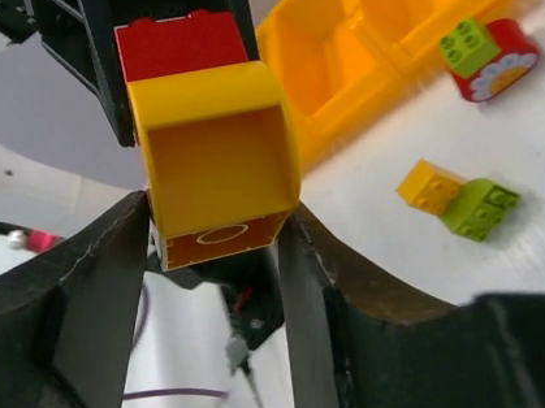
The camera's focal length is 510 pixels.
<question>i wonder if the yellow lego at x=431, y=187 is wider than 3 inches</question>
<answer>No.</answer>
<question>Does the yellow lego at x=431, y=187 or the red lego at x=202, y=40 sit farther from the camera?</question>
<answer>yellow lego</answer>
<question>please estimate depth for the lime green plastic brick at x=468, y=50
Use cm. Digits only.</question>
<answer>37.4</answer>
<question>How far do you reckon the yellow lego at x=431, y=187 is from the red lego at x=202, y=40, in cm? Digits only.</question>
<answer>28.0</answer>
